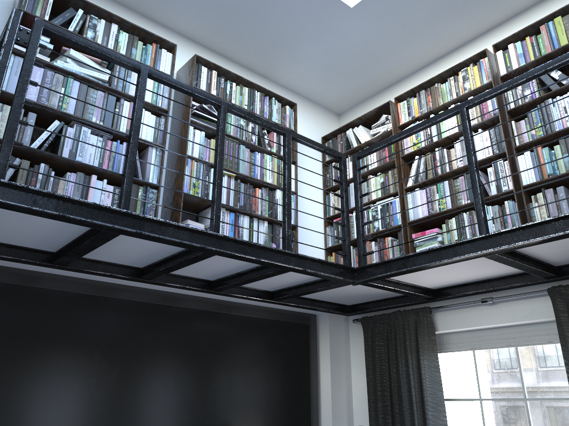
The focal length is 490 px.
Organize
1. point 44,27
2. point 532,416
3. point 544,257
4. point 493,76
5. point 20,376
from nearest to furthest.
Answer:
point 44,27 → point 20,376 → point 544,257 → point 532,416 → point 493,76

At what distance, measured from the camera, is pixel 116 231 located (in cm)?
225

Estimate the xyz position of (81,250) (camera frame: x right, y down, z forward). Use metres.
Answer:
(-1.06, 0.30, 2.58)

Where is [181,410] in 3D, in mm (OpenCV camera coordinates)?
(-678, 1441, 3257)

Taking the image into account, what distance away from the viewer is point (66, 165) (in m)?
2.91

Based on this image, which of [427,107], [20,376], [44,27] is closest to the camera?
[44,27]

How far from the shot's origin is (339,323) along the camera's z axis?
429 cm

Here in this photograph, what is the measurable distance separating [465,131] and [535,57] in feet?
3.31

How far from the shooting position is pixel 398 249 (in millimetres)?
3844

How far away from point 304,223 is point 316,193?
0.37 meters

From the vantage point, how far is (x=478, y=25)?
3.98 metres

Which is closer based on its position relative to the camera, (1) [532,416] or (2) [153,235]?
(2) [153,235]

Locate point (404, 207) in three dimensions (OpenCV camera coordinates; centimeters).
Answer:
(96, 12, 393)

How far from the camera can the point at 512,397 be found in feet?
10.8

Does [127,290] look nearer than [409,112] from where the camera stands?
Yes

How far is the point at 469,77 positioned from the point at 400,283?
1.65m

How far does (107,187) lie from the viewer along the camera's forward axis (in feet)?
9.81

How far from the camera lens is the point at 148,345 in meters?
3.24

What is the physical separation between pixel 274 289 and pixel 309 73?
2.05 meters

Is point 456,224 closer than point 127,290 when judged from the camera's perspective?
No

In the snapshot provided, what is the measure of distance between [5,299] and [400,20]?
340 centimetres

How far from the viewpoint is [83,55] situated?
311cm

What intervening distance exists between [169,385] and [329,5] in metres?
2.98
